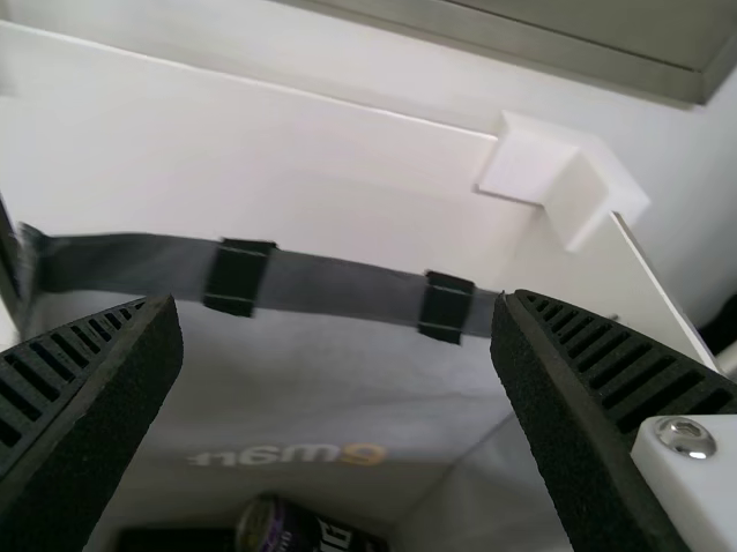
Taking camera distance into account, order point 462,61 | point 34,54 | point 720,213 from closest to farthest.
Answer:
point 34,54 < point 462,61 < point 720,213

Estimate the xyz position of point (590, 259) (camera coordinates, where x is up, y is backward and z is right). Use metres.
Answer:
(0.013, -0.344, 0.169)

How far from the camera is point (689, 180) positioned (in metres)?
0.607

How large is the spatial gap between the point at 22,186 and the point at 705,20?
672mm

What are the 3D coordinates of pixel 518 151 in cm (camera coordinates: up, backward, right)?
(10.1, -36.8, 12.2)

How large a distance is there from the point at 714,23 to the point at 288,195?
46.5cm

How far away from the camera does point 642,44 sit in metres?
0.469

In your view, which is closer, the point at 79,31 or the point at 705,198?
the point at 79,31

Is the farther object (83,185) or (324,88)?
(324,88)

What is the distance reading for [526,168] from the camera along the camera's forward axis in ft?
1.238

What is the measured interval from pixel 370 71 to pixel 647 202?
308 mm

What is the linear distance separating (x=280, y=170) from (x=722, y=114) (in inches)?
21.11

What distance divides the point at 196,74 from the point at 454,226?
25.7cm

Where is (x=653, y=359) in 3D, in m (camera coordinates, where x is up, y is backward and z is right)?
(-0.015, -0.078, 0.050)

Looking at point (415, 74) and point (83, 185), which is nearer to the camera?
point (83, 185)

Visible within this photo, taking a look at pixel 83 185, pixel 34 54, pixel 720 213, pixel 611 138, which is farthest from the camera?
pixel 720 213

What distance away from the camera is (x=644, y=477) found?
6.0 cm

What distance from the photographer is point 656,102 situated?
52.8cm

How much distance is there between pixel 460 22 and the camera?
455mm

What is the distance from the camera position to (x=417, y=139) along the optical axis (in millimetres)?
373

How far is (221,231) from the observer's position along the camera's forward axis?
44.2 cm

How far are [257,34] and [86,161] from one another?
210 millimetres

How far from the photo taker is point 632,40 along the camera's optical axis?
466 mm
